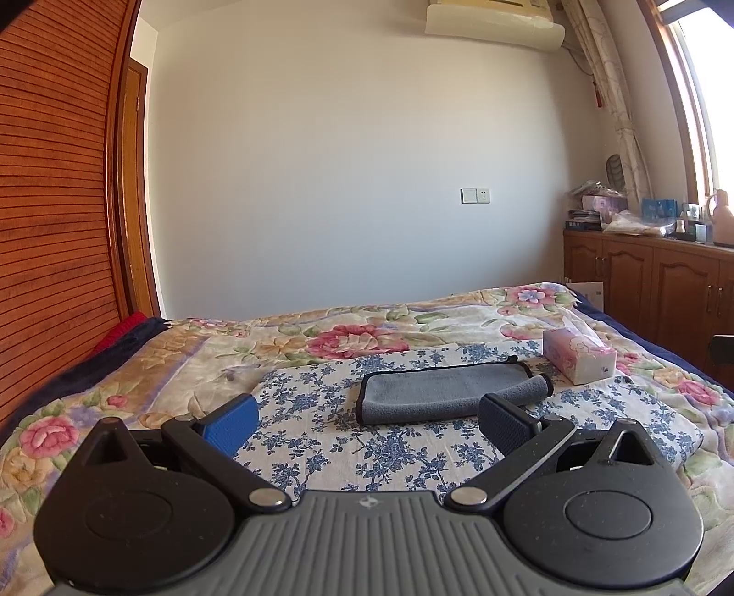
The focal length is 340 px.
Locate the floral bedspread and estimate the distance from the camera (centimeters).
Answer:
[137, 380], 62.2 centimeters

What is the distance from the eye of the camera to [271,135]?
5.399 feet

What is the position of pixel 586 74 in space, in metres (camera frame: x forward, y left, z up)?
(1.519, -1.475, 1.664)

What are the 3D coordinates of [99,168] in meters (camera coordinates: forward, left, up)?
(0.707, 0.815, 0.447)

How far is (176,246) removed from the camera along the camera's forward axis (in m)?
1.782

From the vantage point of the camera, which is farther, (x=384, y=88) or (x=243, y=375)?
(x=384, y=88)

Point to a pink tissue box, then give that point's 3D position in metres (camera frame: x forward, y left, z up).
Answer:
(580, 359), at (0.490, -0.348, -0.070)

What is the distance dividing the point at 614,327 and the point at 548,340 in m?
0.408

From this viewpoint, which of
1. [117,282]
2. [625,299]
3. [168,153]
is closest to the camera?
[117,282]

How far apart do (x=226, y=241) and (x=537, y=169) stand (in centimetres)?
187.4

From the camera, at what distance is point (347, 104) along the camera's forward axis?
1.620m

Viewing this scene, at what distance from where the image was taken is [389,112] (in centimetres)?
164.3

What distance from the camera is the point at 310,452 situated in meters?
0.415

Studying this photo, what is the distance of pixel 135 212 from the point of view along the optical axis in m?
1.566

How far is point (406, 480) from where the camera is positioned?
0.348 meters

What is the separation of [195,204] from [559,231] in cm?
218.8

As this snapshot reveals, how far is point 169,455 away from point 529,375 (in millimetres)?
580

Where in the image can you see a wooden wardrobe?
(50, 206)

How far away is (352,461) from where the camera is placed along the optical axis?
1.280 feet

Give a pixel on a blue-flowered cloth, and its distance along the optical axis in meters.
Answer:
[321, 413], 0.515 meters

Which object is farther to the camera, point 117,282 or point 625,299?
point 625,299
